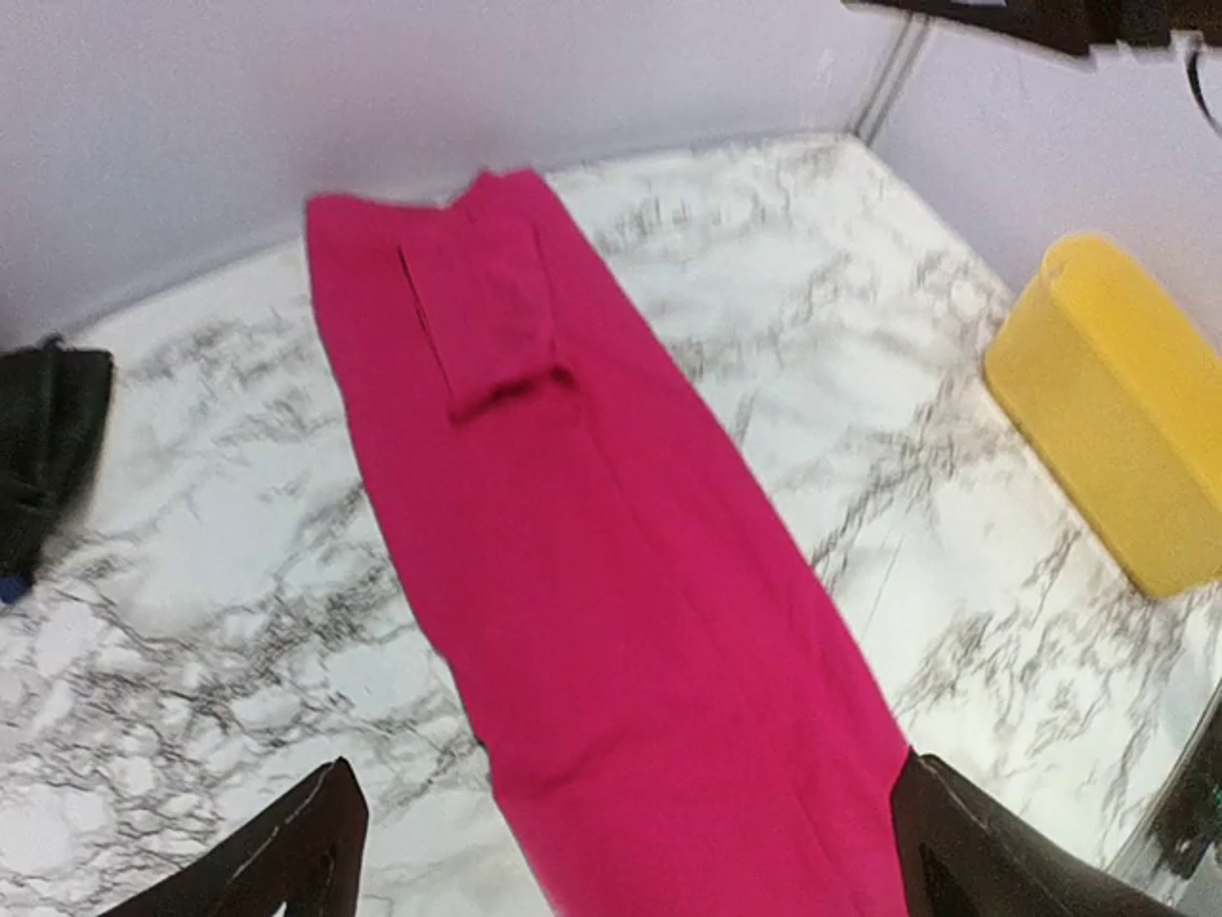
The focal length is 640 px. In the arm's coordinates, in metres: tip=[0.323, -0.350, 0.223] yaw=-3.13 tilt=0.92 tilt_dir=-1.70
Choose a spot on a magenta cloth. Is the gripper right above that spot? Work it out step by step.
Magenta cloth: pixel (676, 707)
Where the gripper would land: (547, 786)
Offset right in the picture ≈ 0.066 m
Offset up in the picture ≈ 0.041 m
Picture right, in the arm's axes = (cos(yaw), sin(yaw)) = (cos(-3.13), sin(-3.13)) = (-1.000, -0.012)
Picture up, in the arm's axes = (-sin(yaw), cos(yaw)) = (0.012, -1.000)
Move = offset right × picture right + offset up × picture up = 0.066 × (-1.000, -0.012) + 0.041 × (0.012, -1.000) = (-0.066, -0.042) m
Target = tip + move = (0.323, -0.350) + (-0.066, -0.042) = (0.257, -0.392) m
Length of the move = √((-0.066)² + (-0.042)²) = 0.078 m
Lined up (within 0.02 m)? 0.078 ≥ 0.02, so no
